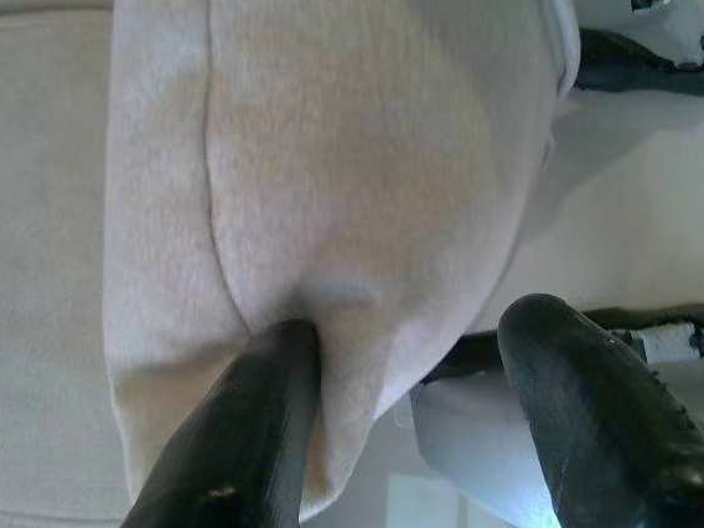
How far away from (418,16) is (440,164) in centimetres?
2.6

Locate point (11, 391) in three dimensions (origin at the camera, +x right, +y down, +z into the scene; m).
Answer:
(-0.158, 0.059, 0.236)

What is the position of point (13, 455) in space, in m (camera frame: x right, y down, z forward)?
(-0.159, 0.090, 0.238)

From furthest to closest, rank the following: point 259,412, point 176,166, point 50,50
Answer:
point 50,50 > point 176,166 > point 259,412

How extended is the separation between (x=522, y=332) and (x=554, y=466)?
0.077 ft

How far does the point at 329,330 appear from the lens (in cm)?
9.4

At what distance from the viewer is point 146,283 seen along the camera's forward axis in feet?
0.336

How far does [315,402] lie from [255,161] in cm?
4.4

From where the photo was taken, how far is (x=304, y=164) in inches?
3.55

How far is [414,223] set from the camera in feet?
0.313

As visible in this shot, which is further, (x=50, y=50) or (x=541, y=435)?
(x=50, y=50)

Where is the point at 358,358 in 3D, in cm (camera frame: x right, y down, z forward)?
(0.1, 1.8, 9.6)

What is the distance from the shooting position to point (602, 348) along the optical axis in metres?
0.075

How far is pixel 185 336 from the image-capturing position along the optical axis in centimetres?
10.3

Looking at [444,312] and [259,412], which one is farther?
[444,312]

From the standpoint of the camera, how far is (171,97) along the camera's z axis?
9.1cm

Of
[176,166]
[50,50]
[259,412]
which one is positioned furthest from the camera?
[50,50]

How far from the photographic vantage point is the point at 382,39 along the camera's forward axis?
0.088 m

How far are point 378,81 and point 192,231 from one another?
0.143 ft

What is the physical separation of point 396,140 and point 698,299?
64.3 centimetres

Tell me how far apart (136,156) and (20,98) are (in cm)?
18.2

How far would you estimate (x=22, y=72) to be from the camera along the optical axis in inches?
9.12

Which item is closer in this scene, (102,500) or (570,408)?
(570,408)
